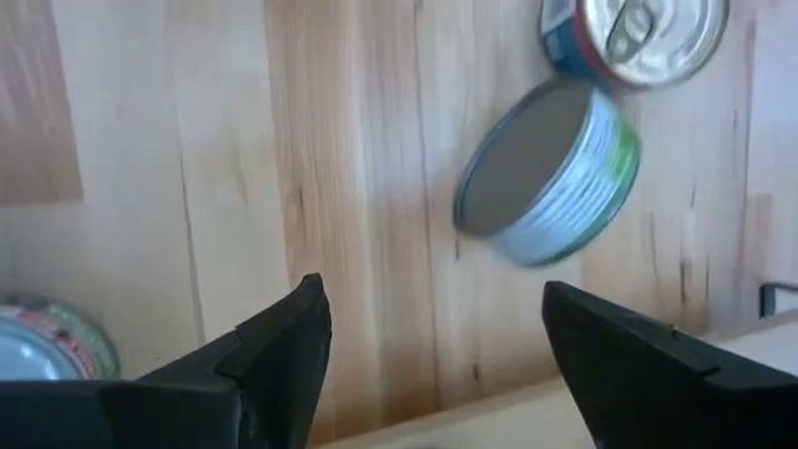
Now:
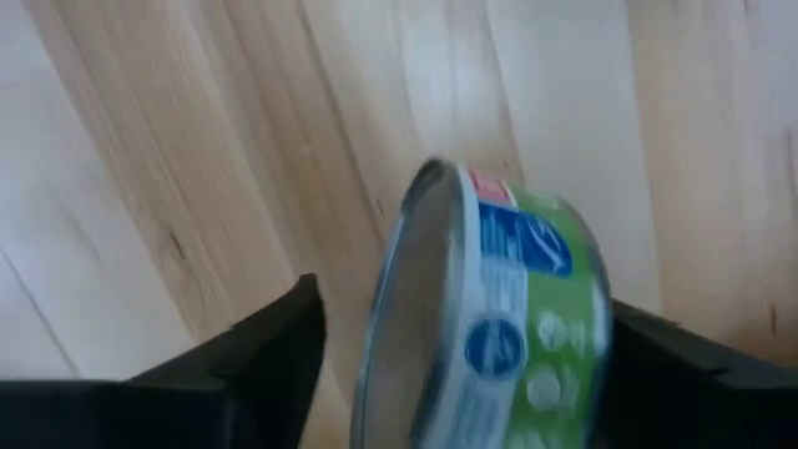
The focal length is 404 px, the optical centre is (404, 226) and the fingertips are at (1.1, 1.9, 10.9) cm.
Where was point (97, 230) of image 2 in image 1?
[254, 177]
